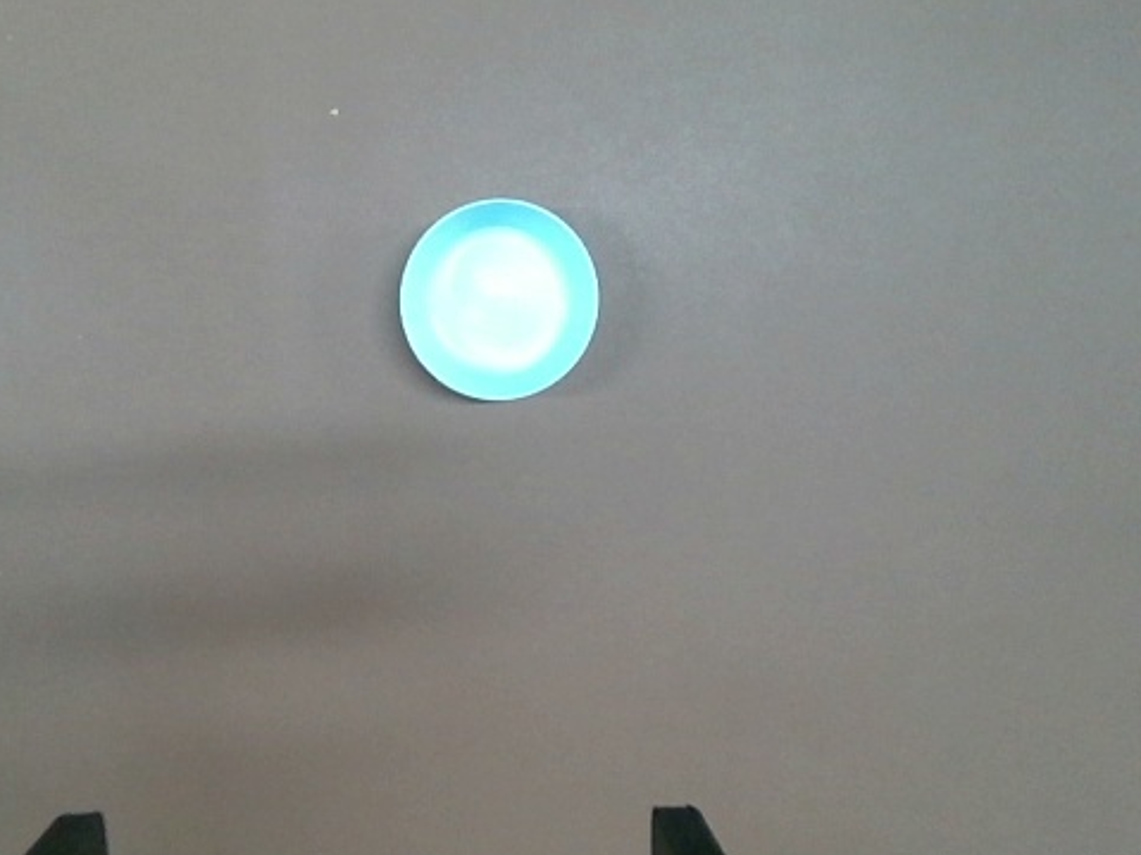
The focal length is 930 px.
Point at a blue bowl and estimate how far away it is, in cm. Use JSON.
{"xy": [501, 284], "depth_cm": 59.1}
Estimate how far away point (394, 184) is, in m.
0.59
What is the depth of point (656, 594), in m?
0.63
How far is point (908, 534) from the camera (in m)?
0.62
